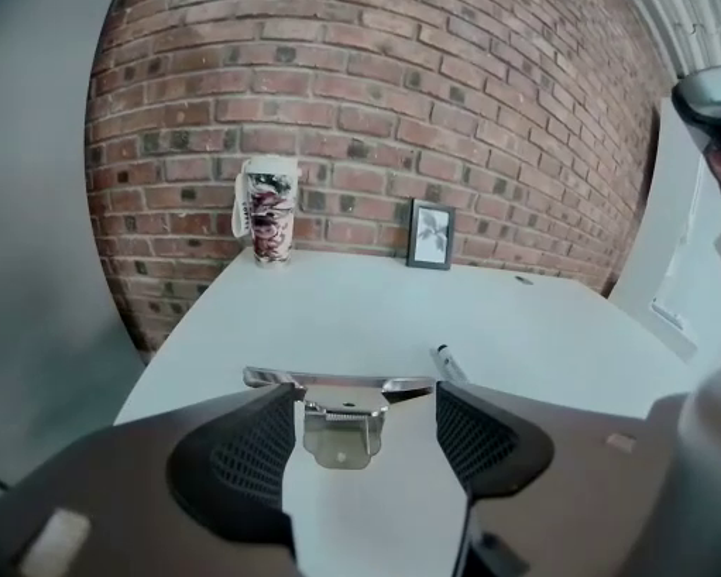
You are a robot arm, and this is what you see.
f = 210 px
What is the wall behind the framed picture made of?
Red brick
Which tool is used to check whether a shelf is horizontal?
A spirit level
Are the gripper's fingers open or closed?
Open
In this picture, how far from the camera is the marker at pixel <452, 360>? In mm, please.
210 millimeters
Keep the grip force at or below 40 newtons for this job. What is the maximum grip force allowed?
40 newtons
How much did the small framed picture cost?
Can't tell from the photo
